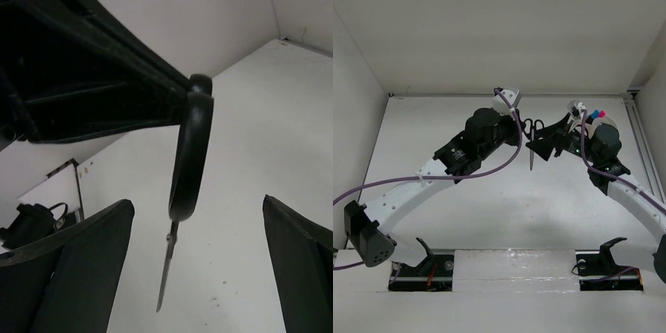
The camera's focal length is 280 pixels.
Measured from the camera, the scissors @ (x=191, y=156) is 11cm away.
